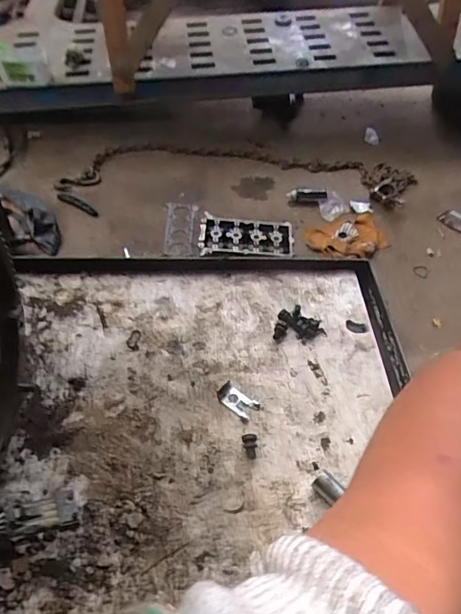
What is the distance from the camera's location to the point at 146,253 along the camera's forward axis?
1.91 m

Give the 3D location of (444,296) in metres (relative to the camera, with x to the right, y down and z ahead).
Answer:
(0.792, -0.040, 1.715)

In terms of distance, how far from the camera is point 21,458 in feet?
1.35

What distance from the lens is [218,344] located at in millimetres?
493

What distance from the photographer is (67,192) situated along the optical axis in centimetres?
210.7

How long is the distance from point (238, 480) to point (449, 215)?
1975mm

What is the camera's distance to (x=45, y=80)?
250.4cm

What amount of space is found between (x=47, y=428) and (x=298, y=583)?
34.9 cm

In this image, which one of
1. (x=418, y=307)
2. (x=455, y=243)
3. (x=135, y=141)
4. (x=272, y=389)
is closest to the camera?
(x=272, y=389)

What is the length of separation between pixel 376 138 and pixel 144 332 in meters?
2.17

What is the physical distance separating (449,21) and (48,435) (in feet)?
8.32

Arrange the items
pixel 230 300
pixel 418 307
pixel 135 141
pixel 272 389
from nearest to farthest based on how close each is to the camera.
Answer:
pixel 272 389 < pixel 230 300 < pixel 418 307 < pixel 135 141

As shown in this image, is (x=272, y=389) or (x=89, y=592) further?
(x=272, y=389)

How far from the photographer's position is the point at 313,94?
2198 mm

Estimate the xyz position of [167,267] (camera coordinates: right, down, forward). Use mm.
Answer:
(-75, -47, 552)

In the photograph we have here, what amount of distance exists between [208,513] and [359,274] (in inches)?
12.88

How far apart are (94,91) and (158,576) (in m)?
2.65

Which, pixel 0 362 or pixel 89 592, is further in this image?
pixel 0 362

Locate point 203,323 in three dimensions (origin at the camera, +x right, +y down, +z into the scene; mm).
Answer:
(-29, 18, 509)

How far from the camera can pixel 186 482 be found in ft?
1.33

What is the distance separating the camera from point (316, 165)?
2145 millimetres

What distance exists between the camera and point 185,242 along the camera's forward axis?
6.163 feet
